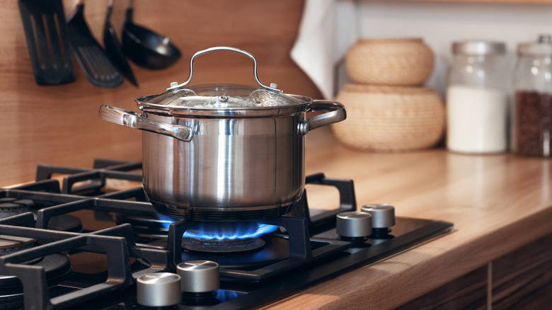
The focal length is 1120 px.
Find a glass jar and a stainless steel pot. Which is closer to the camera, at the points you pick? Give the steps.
Glass jar: pixel (478, 98), depth: about 197.0 cm
Stainless steel pot: pixel (224, 147), depth: about 117.6 cm
Compare the depths: 117.6 < 197.0
Answer: stainless steel pot
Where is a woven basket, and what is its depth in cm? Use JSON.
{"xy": [389, 118], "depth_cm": 200.1}
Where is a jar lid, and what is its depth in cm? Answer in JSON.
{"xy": [478, 47], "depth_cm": 195.3}
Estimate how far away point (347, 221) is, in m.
1.31
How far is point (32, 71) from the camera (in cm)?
159.3
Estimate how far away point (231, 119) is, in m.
1.17
